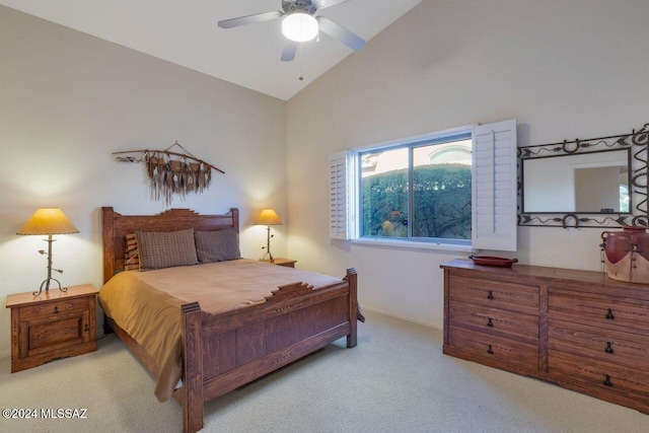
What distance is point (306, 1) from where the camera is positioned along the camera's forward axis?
223 cm

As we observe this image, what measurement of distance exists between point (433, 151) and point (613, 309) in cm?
219

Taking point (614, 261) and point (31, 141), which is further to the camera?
point (31, 141)

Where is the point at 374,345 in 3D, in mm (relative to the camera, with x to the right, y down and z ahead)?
(489, 1255, 3025)

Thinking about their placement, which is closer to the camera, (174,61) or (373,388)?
(373,388)

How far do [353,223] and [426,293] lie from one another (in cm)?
130

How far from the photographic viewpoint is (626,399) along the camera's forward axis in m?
2.04

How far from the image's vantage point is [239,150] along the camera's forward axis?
4.56 meters

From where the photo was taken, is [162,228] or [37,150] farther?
[162,228]

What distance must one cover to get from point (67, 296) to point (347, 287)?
2.52 meters

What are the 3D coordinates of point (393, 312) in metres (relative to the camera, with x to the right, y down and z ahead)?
(0.85, 1.18, 3.81)

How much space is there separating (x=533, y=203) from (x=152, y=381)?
3545 mm

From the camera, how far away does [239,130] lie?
4.55 meters

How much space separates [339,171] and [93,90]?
291 cm

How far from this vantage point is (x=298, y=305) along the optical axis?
2508mm

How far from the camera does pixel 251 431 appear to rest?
6.11ft

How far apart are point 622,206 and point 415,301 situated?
6.68ft

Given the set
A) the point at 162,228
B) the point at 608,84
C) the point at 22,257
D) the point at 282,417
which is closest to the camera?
the point at 282,417

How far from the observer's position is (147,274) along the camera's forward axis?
315 centimetres

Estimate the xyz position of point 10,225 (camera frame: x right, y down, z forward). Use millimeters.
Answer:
(-2877, 84, 2846)

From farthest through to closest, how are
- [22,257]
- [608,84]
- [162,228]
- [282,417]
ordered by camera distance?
1. [162,228]
2. [22,257]
3. [608,84]
4. [282,417]

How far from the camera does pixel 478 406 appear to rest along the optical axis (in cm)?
209

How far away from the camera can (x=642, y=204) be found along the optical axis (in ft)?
7.72
